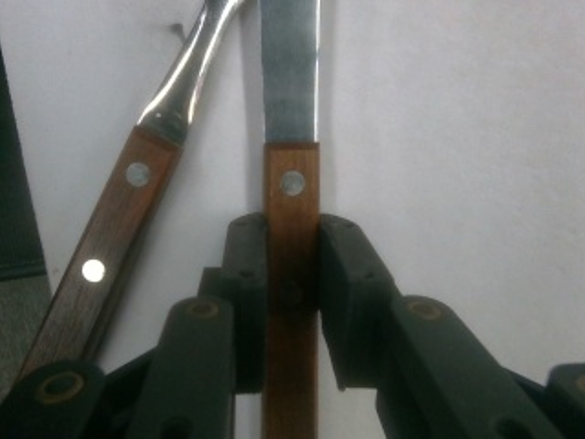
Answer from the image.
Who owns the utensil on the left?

The photo can't tell me who owns it.

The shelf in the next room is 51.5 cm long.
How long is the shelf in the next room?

51.5 cm

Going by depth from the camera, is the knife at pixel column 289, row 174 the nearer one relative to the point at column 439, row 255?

yes

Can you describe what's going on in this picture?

A dark two-fingered gripper is around the wooden handle of a flat-bladed metal utensil, with another wooden-handled utensil lying beside it on a white surface.

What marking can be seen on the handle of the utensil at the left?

Round, shiny metal rivets

